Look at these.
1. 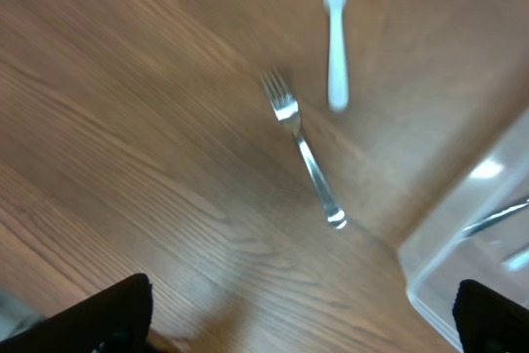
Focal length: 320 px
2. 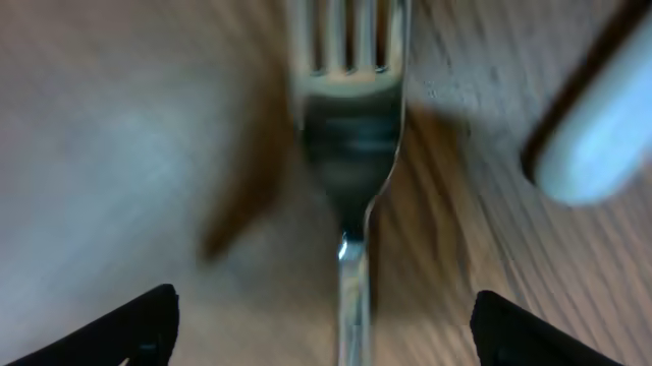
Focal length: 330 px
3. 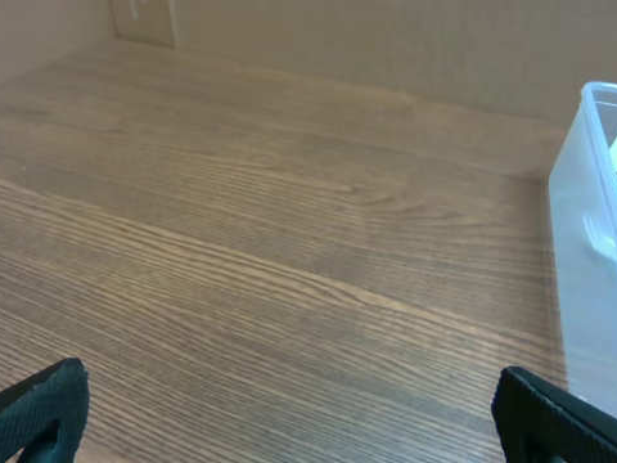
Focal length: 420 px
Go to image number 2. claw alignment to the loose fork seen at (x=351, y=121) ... 0.006 m right; 0.052 m up
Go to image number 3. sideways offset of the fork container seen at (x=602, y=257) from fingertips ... 0.181 m right
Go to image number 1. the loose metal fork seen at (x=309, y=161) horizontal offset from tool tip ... 0.003 m right
